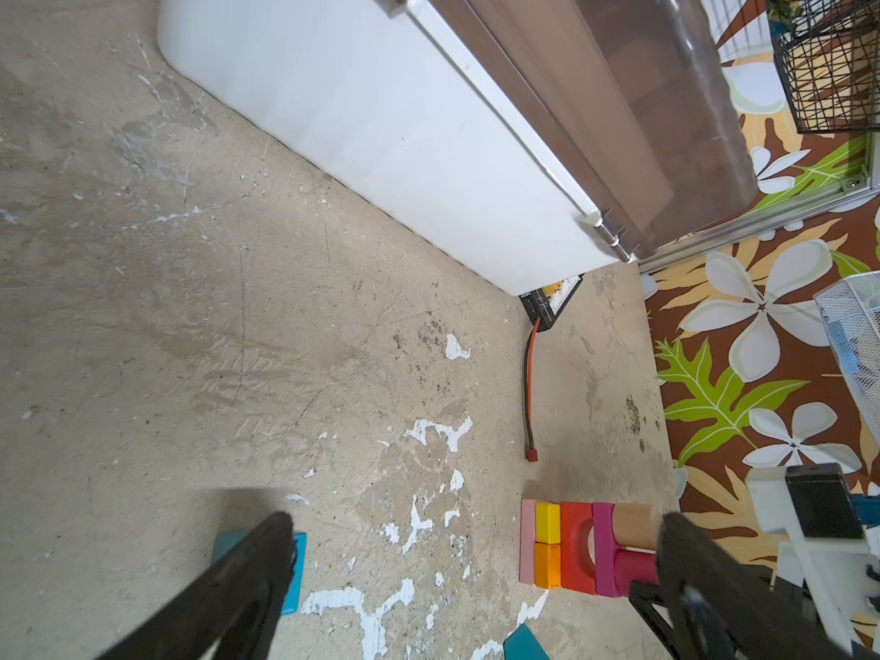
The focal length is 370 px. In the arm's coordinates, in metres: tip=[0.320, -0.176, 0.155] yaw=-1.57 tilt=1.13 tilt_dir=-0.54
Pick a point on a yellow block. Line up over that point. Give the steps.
Yellow block: at (546, 510)
Spot straight below the gripper: (255, 525)
Gap right in the picture ≈ 0.217 m
Gap up in the picture ≈ 0.003 m
Picture right, in the arm's axes = (cos(yaw), sin(yaw)) = (cos(-1.57), sin(-1.57)) = (0.001, -1.000)
Picture up, in the arm's axes = (-sin(yaw), cos(yaw)) = (1.000, 0.001)
Move = gap right * picture right + gap up * picture up = 0.217 * (0.001, -1.000) + 0.003 * (1.000, 0.001) = (0.003, -0.217) m
New position = tip + move = (0.320, -0.176) + (0.003, -0.217) = (0.323, -0.393) m
Length of the move = sqrt(0.003^2 + (-0.217)^2) = 0.217 m
Lined up before the move (within 0.02 m)? 0.217 >= 0.02, so no
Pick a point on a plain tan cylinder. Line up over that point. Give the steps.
Plain tan cylinder: at (638, 518)
Spot straight below the gripper: (255, 525)
Gap right in the picture ≈ 0.236 m
Gap up in the picture ≈ -0.003 m
Picture right, in the arm's axes = (cos(yaw), sin(yaw)) = (cos(-1.57), sin(-1.57)) = (0.001, -1.000)
Picture up, in the arm's axes = (-sin(yaw), cos(yaw)) = (1.000, 0.001)
Move = gap right * picture right + gap up * picture up = 0.236 * (0.001, -1.000) + (-0.003) * (1.000, 0.001) = (-0.003, -0.236) m
New position = tip + move = (0.320, -0.176) + (-0.003, -0.236) = (0.317, -0.412) m
Length of the move = sqrt((-0.003)^2 + (-0.236)^2) = 0.236 m
Lined up before the move (within 0.02 m)? 0.236 >= 0.02, so no
